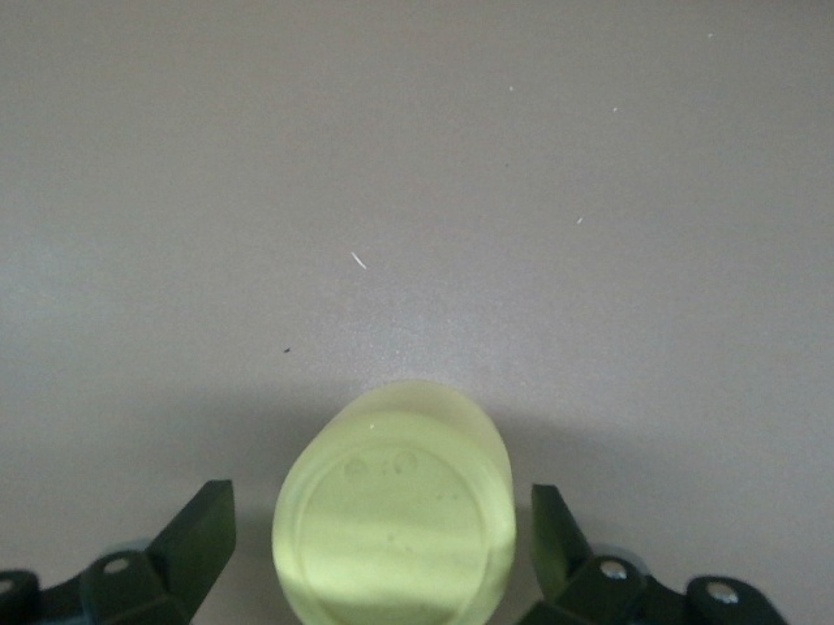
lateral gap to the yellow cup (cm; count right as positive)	+0.5
